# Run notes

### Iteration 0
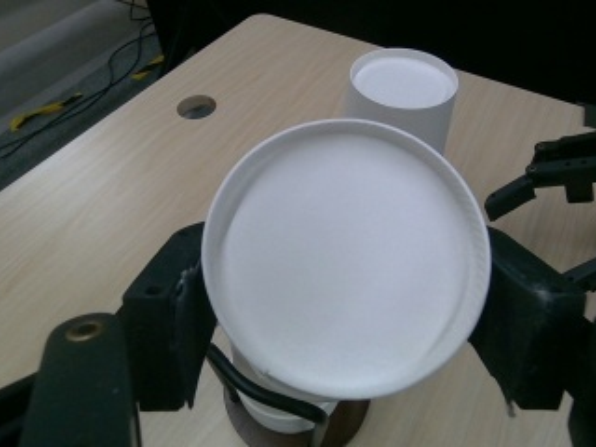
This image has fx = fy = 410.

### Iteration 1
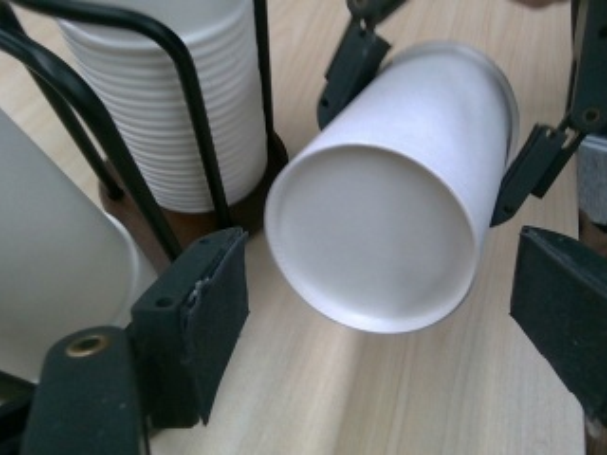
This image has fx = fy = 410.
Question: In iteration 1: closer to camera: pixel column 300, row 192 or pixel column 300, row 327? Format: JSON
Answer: {"estimate": "pixel column 300, row 192"}

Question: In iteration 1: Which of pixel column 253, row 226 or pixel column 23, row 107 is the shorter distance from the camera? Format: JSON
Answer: {"estimate": "pixel column 253, row 226"}

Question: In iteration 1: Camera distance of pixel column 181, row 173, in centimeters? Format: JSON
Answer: {"estimate_cm": 20.2}

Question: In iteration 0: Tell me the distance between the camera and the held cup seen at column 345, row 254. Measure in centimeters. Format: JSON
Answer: {"estimate_cm": 8.1}

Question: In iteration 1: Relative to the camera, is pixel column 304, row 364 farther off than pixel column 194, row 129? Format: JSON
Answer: {"estimate": true}

